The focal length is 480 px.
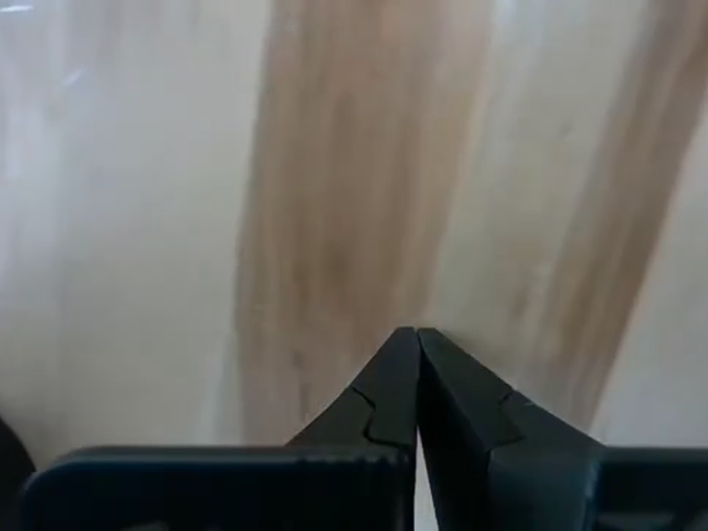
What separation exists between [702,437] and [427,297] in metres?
0.067

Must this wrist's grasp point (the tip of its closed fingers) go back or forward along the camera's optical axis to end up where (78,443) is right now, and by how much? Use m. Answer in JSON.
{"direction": "forward", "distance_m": 0.020}

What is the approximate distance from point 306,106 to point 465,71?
32 mm

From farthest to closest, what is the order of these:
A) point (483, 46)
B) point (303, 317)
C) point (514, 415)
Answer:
point (303, 317) > point (483, 46) > point (514, 415)

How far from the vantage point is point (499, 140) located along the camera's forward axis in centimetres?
9.2

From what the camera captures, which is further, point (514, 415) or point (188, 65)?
point (188, 65)

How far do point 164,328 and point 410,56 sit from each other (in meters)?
0.082

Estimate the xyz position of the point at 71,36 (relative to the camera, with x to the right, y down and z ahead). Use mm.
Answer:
(-57, -47, 100)

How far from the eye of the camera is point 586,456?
37 mm

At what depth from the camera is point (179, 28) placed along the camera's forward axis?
0.314ft

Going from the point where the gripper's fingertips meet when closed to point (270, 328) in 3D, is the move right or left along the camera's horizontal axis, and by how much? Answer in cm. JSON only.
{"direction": "left", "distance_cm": 3.5}

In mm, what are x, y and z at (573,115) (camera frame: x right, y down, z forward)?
(42, -28, 88)

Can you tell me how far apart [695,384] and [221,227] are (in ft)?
0.348

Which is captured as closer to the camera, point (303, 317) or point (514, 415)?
point (514, 415)

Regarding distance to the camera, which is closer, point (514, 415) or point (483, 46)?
point (514, 415)

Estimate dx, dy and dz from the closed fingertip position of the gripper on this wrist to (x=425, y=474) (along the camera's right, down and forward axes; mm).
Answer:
(1, 29, 3)

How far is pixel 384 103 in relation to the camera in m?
0.094

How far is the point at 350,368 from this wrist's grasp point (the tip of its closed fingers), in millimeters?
17

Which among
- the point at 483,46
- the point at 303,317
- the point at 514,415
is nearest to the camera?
the point at 514,415

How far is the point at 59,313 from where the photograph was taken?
11.9 centimetres

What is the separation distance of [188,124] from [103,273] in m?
0.041

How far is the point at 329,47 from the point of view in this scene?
0.093 m

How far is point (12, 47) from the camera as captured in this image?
10.2 centimetres

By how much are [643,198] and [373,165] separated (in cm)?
5.3

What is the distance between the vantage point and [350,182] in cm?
9.9

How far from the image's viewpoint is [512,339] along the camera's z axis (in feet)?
0.333

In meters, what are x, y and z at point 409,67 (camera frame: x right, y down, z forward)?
(0.011, -0.038, 0.091)
